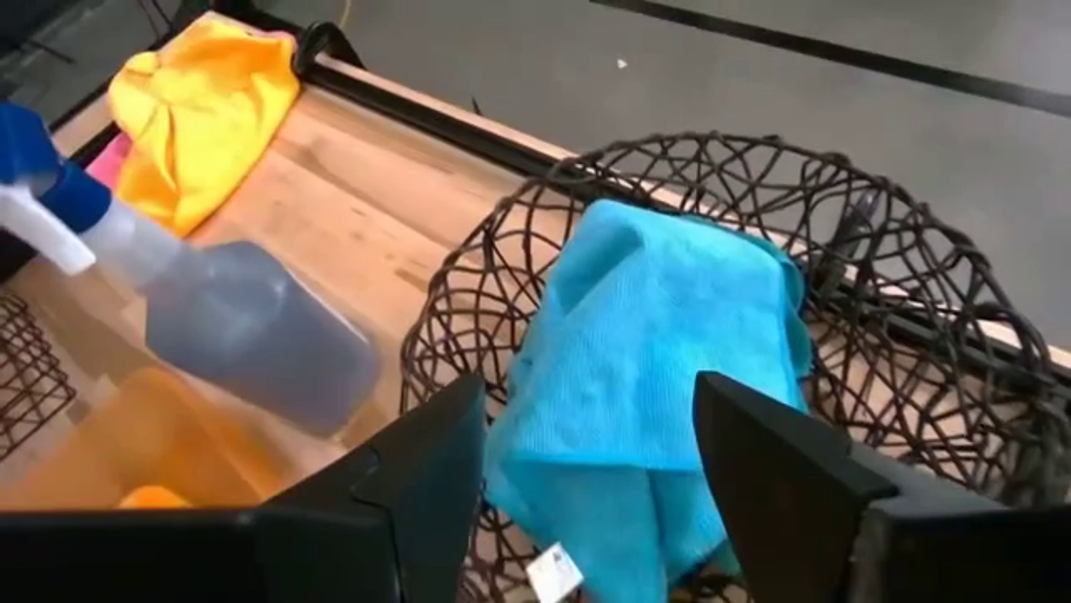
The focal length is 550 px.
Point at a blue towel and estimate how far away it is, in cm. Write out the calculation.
Position in the image: (675, 293)
Endpoints: (580, 569), (724, 230)
Size in pixels = √((724 − 580)² + (569 − 230)²) = 368 px
Real size ≈ 19.8 cm
Depth = focal length × real size / size in pixels = 550 × 19.8 / 368 = 29.6 cm
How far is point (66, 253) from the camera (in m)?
0.227
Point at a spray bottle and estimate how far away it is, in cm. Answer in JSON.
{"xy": [240, 325], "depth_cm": 32.3}
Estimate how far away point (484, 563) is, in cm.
28.0
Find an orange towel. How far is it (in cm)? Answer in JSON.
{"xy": [203, 94], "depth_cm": 64.1}
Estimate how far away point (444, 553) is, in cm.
7.8
